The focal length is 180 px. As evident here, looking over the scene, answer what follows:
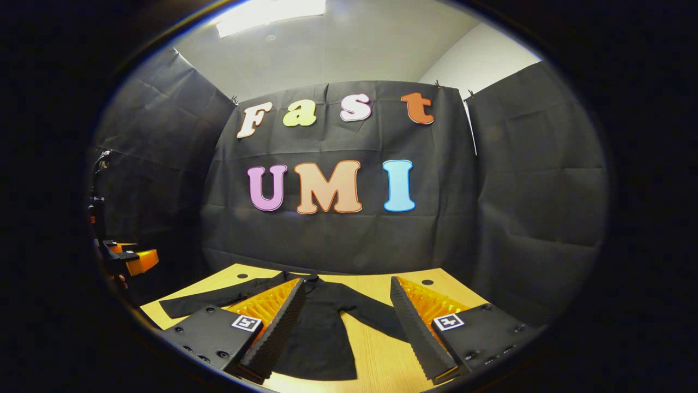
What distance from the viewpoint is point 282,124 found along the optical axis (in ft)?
3.21

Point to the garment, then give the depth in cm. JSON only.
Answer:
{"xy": [322, 332], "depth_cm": 37.4}

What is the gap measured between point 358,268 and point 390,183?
0.53 m

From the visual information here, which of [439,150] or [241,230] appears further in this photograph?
[241,230]

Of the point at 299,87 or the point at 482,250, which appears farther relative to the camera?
the point at 299,87

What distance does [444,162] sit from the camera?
2.703 ft

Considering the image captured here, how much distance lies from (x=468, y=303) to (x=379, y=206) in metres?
0.65

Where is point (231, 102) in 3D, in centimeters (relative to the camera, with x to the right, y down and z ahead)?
(-93.8, -102.9, 97.0)

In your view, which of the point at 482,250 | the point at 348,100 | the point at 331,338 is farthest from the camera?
the point at 348,100

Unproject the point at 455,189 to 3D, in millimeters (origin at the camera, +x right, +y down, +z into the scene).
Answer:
(579, -144, 822)

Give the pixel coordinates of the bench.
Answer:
(381, 361)

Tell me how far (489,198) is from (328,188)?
895mm

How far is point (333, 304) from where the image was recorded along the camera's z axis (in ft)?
1.65

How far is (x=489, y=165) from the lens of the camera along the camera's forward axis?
28.79 inches

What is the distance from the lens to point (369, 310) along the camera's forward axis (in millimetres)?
476

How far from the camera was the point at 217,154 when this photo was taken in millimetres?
1018

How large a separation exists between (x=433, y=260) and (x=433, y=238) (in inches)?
5.26

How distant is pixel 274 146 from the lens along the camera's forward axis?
0.98 m

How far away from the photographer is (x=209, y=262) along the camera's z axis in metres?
1.02
